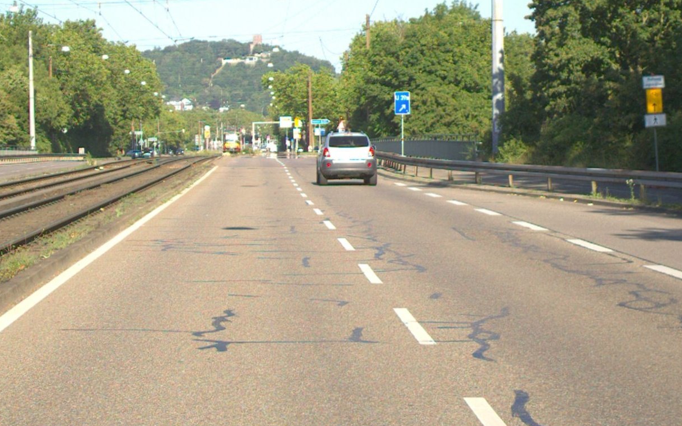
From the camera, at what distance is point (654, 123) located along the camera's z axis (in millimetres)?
57554

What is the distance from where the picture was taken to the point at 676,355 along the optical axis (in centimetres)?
1360

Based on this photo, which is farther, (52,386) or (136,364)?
(136,364)

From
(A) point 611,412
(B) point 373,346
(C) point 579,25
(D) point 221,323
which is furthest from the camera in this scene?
(C) point 579,25

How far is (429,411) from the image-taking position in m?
10.8

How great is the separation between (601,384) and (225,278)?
893 centimetres

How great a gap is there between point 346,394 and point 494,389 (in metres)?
0.92

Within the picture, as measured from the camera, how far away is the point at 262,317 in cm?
1628

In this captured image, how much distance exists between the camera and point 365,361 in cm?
1317

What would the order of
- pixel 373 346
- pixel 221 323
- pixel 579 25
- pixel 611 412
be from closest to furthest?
pixel 611 412 < pixel 373 346 < pixel 221 323 < pixel 579 25

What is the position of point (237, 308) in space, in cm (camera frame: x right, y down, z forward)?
(-92, 84, 1709)

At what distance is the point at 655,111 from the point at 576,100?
940 cm

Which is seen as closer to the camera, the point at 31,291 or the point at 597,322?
the point at 597,322

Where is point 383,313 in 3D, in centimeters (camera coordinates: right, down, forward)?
(37, 86, 1666)

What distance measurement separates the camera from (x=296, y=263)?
23047 millimetres

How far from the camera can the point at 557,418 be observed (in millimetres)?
10608

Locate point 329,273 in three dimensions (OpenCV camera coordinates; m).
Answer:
(-0.13, 0.66, 21.47)

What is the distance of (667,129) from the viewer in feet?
184

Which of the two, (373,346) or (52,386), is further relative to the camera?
(373,346)

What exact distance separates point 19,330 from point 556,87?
54745 mm

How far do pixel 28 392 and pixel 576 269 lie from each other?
39.2ft

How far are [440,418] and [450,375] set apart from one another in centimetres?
191

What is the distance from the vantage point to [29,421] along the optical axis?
10.3 m
